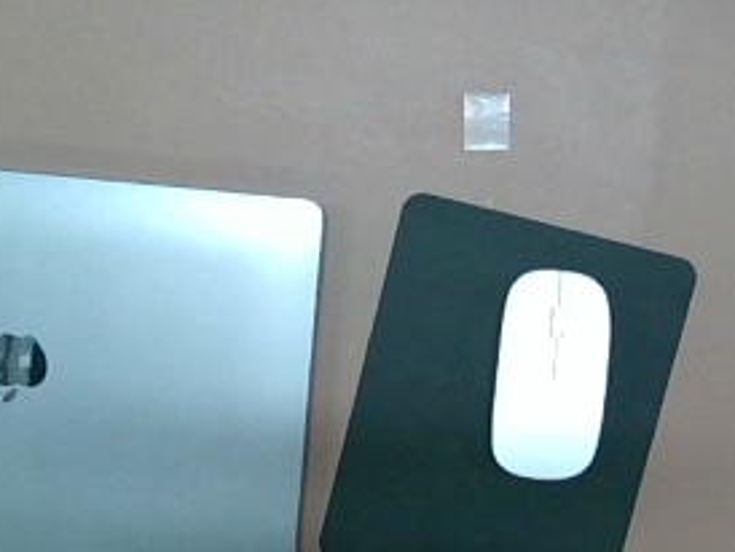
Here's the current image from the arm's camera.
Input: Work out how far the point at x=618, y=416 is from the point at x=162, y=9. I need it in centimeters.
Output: My estimate is 32.6 centimeters.
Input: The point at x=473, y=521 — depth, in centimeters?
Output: It's roughly 56.2 centimeters from the lens.
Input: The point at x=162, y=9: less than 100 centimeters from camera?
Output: yes
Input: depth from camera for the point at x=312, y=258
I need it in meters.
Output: The depth is 0.550 meters.
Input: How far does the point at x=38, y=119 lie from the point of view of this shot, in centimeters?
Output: It's 56.5 centimeters away.
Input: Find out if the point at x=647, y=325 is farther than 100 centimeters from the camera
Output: no
